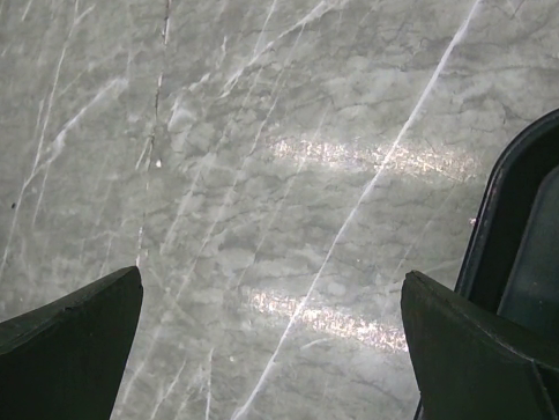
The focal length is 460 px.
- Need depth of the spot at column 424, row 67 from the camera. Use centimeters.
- 21.1 centimeters
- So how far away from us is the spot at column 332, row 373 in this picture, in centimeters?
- 23.2 centimeters
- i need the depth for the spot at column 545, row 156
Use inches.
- 6.7 inches
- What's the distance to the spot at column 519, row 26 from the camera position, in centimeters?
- 18.9 centimeters
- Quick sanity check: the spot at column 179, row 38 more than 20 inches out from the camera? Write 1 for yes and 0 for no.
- 0
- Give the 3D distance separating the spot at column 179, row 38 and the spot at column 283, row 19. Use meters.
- 0.082 meters
